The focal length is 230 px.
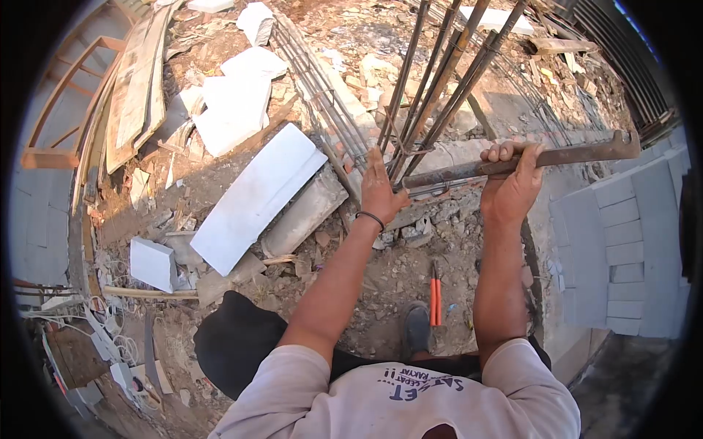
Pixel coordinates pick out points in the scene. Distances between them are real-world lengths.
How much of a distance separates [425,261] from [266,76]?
3.087 ft

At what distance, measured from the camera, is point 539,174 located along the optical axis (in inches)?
8.43

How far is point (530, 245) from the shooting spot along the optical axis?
0.703 meters

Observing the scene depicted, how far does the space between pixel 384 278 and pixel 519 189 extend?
0.561m

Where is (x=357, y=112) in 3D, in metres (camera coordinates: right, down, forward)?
(0.009, -0.378, 0.684)

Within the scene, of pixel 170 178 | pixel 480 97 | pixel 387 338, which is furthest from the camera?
pixel 480 97

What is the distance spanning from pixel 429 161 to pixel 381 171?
0.287m

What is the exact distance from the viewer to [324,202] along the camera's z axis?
74.3 cm

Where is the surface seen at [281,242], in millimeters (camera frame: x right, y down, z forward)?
(-279, 63, 819)

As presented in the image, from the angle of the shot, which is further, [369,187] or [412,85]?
[412,85]

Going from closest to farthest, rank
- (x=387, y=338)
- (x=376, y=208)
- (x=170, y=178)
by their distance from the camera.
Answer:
1. (x=376, y=208)
2. (x=387, y=338)
3. (x=170, y=178)

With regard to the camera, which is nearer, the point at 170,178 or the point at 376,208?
the point at 376,208

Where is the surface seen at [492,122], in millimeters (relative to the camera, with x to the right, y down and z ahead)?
(596, -447, 767)

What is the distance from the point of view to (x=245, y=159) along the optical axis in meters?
0.777

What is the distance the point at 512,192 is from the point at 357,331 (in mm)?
612

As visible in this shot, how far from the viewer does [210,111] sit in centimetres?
59.9

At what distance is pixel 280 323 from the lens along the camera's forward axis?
0.326 metres

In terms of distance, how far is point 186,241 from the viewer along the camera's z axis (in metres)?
0.805

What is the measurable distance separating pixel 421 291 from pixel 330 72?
87.2cm

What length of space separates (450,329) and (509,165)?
608 mm

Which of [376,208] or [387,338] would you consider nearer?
[376,208]

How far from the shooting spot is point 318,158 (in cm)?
75.6

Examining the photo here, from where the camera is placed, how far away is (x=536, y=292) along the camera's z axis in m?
0.677
